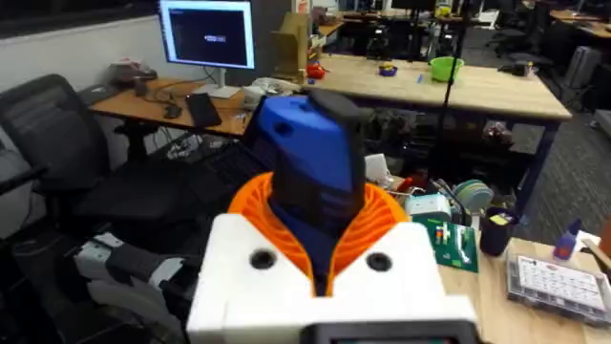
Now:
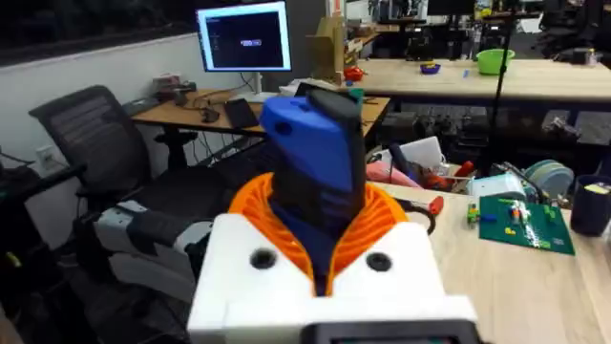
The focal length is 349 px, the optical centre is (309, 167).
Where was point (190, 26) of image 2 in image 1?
[151, 8]
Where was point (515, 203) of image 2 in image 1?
[439, 223]
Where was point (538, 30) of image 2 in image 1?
[494, 27]
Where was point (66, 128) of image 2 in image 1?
[20, 119]
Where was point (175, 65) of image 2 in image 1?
[134, 50]
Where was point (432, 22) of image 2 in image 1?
[396, 15]
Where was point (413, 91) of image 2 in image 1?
[370, 94]
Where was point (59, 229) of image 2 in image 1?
[10, 218]
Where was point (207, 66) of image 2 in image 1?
[169, 57]
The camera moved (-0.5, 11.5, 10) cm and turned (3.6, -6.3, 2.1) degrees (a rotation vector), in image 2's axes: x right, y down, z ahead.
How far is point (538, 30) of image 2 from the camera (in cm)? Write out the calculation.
Same point in image 1: (494, 27)
Lens distortion: small
With the camera's turn undone = (494, 27) rotated by (-3.6, 6.3, -2.1) degrees = (536, 36)
Parallax in y = 36 - 30 = 6 px, too small to triangulate
Depth by eye ≈ 583.2 cm
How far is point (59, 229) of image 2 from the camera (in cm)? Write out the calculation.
Same point in image 1: (10, 218)
Lens distortion: small
With the camera's turn undone = (10, 218) rotated by (-3.6, 6.3, -2.1) degrees = (70, 245)
Parallax in y = 245 - 229 = 16 px
Pixels from centre = 245 - 167 = 78 px
Depth = (focal length · move down - pixels from centre · move ahead) / parallax = (349 · 11.5 - 78 · 10) / 16 = (4013.5 - 780) / 16 = 3233.5 / 16 = 202.1 cm
